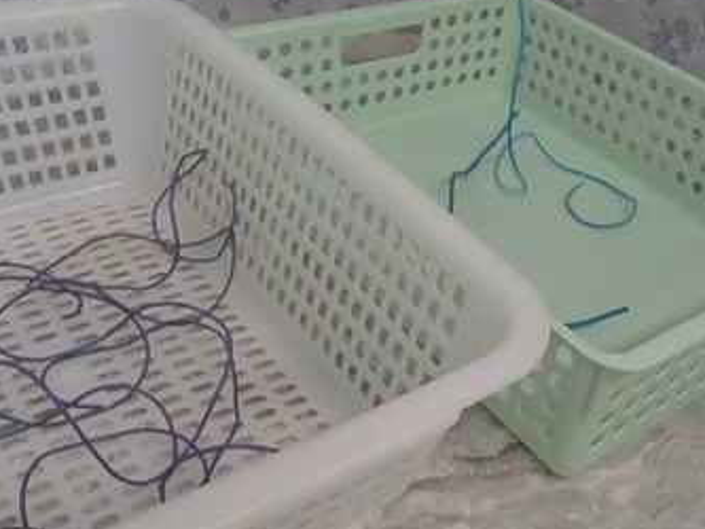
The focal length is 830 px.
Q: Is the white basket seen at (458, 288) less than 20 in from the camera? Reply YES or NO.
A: YES
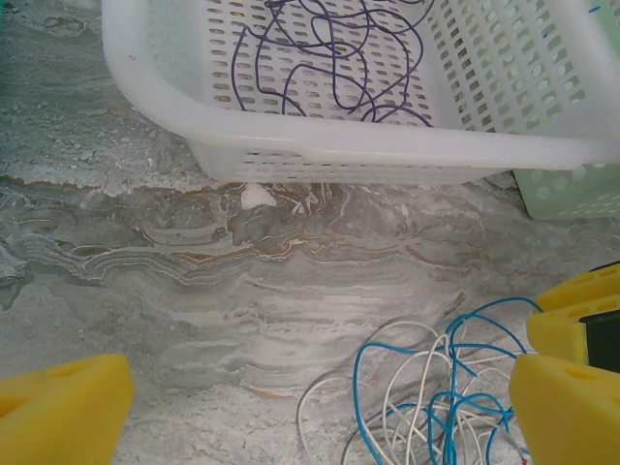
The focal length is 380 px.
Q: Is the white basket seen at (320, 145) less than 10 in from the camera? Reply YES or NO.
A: YES
